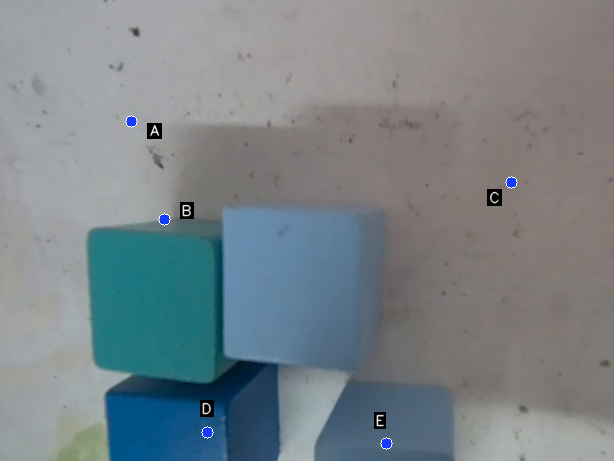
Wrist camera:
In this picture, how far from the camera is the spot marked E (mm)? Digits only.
91
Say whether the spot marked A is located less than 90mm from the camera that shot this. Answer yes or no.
no
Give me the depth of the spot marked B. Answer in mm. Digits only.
135
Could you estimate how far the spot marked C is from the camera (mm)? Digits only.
104
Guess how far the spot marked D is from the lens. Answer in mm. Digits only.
102
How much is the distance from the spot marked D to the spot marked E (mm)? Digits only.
40
